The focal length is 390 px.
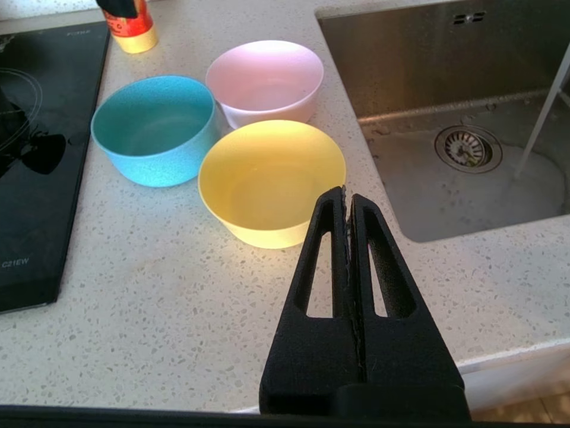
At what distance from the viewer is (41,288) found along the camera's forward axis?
1.059 ft

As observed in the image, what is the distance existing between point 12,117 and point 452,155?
0.627 meters

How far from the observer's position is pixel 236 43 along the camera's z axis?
0.499 metres

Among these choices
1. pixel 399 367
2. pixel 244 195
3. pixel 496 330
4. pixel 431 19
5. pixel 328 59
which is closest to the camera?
pixel 399 367

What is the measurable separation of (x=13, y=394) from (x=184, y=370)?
0.123 m

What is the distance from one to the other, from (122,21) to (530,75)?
0.696 metres

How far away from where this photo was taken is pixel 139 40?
0.499 m

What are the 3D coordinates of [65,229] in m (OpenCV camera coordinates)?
(-0.197, 0.014, 0.357)

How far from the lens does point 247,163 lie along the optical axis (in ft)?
1.194

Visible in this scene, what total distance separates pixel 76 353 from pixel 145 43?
385mm

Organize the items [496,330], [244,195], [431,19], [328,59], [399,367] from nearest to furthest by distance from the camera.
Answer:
[399,367] < [496,330] < [244,195] < [328,59] < [431,19]

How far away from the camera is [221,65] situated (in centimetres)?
43.2

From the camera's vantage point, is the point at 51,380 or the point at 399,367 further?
the point at 51,380

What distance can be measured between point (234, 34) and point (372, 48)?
9.44 inches

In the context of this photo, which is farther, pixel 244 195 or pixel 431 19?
pixel 431 19

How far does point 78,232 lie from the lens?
35.8cm

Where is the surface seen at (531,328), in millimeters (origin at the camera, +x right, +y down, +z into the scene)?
(183, 84, 269)

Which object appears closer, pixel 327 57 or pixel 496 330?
pixel 496 330

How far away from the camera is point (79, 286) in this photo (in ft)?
1.071

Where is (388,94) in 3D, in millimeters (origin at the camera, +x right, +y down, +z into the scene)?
(192, -218, 693)

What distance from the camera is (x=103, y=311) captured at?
31.2 centimetres

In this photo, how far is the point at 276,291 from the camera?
0.307m

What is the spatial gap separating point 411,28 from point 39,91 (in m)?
0.537
